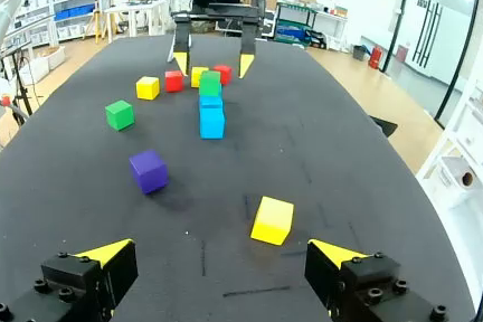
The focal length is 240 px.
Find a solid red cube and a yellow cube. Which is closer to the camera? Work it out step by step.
Solid red cube: pixel (173, 78), depth ≈ 39.6 cm
Yellow cube: pixel (273, 219), depth ≈ 19.4 cm
Depths: 19.4 < 39.6
Closer to the camera: yellow cube
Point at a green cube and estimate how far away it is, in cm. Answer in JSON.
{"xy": [119, 113], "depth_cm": 29.7}
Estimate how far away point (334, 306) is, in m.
0.070
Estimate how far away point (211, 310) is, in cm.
15.8
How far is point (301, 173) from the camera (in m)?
0.285
